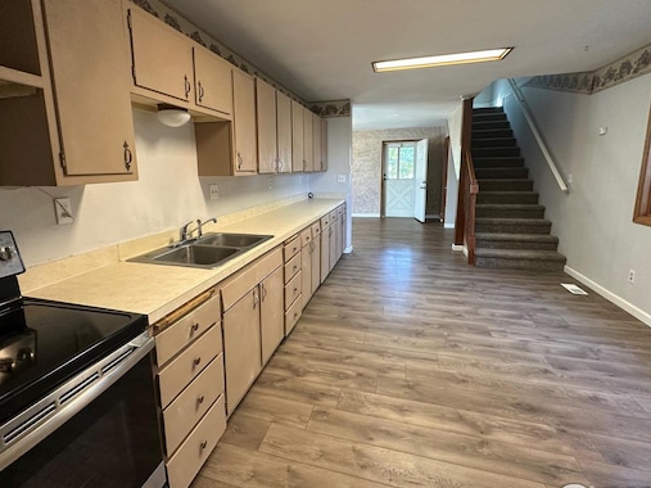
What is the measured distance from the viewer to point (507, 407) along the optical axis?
202cm

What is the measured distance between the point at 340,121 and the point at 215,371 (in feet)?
13.6

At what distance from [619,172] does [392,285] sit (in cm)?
243

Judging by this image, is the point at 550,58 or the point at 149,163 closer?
the point at 149,163

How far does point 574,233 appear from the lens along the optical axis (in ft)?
13.7

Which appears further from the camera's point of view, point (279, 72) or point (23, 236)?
point (279, 72)

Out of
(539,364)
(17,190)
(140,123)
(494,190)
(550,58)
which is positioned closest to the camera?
(17,190)

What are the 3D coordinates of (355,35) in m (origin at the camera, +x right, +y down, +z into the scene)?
(0.21, -1.60, 2.43)

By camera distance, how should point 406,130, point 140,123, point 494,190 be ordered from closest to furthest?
point 140,123 < point 494,190 < point 406,130

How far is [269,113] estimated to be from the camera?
8.98 ft

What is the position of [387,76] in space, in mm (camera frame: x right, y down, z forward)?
(664, -1872, 3595)

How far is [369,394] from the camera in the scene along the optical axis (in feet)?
6.89

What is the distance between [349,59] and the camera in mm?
2966

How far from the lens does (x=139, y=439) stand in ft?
3.55

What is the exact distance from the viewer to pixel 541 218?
496cm

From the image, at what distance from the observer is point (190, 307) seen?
1320mm

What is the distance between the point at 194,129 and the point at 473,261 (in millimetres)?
3950

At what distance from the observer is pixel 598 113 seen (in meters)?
3.66

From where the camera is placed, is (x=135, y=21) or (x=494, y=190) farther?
(x=494, y=190)

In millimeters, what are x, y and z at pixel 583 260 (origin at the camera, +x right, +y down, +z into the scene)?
(2914, 160, 4011)

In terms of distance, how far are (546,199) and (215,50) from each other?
4759mm

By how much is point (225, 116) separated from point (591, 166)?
13.0 feet

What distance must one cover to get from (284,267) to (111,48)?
166 centimetres
